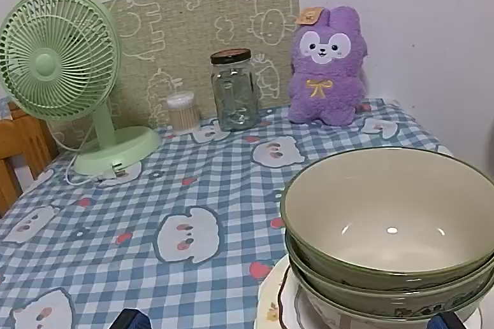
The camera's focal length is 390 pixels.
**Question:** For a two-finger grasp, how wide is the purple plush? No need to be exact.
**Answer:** around 123 millimeters

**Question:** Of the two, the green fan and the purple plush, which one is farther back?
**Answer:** the purple plush

